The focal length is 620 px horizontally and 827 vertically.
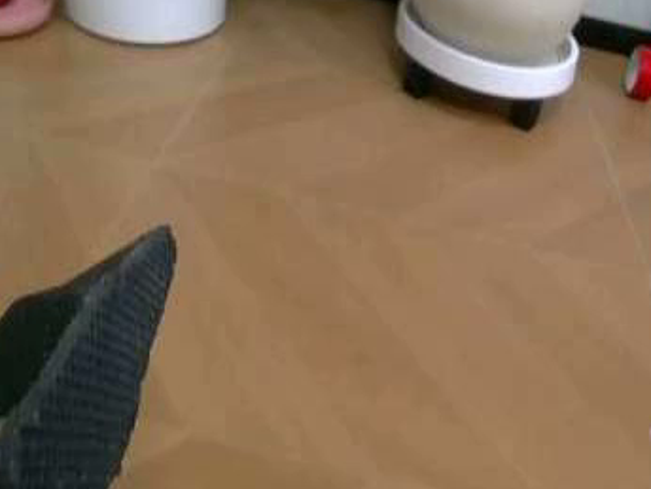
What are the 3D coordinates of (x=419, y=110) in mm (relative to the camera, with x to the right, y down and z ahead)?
(196, -204, 1246)

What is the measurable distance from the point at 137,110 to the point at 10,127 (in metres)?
0.200

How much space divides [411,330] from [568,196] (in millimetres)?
455

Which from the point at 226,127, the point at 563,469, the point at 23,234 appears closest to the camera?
the point at 563,469

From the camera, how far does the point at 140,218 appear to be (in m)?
0.905

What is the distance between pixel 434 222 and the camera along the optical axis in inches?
38.79

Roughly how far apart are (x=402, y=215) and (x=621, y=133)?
0.618 metres

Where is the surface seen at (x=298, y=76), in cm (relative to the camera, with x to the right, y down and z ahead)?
(-5.2, -26.0, 128.0)

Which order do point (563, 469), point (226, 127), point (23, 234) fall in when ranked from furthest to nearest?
point (226, 127) → point (23, 234) → point (563, 469)

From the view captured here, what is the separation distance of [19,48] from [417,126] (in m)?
0.782

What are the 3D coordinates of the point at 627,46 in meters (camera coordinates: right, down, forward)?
(0.830, -0.406, 1.613)

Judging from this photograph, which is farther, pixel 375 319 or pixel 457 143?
pixel 457 143

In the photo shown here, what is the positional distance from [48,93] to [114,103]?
0.374ft

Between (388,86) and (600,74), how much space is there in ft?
1.964

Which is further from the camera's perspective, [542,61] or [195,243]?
[542,61]

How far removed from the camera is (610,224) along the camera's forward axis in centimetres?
103.7

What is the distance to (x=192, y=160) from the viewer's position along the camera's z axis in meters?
1.029

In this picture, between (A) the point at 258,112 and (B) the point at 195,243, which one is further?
(A) the point at 258,112

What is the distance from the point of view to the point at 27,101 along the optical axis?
109.5cm

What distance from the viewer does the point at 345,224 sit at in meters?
0.955

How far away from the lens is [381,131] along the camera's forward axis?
116.1cm

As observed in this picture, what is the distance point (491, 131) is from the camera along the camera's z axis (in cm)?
122.3

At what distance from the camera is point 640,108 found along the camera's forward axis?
1.393 metres
